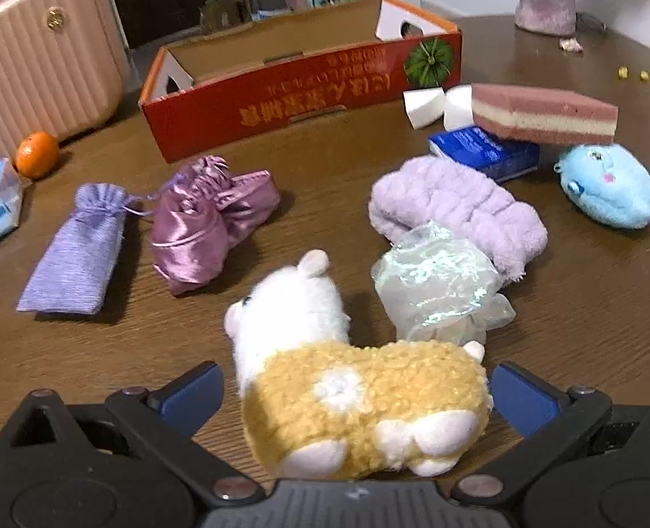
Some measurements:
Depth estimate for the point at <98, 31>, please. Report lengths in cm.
about 44.3 cm
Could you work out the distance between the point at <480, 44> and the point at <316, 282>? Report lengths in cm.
about 51.9 cm
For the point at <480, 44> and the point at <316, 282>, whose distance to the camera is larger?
the point at <480, 44>
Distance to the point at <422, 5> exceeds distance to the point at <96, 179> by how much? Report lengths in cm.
about 97.1 cm
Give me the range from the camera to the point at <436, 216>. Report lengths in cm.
about 22.8 cm
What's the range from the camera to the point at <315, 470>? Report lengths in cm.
about 14.1 cm
